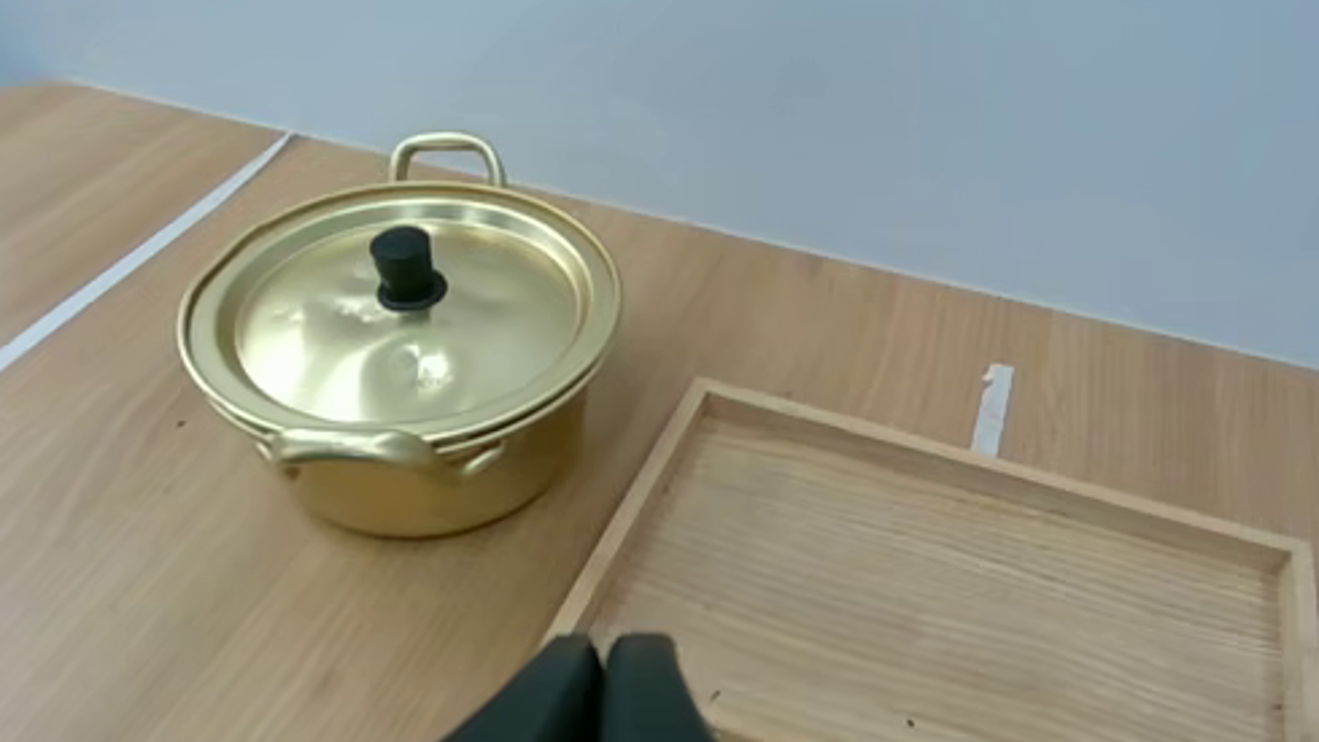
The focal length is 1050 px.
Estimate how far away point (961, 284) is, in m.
0.56
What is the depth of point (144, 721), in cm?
34.4
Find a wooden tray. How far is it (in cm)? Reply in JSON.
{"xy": [1029, 670], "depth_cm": 36.7}
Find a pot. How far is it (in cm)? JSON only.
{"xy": [405, 335], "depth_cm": 37.7}
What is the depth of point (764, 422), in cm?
44.4
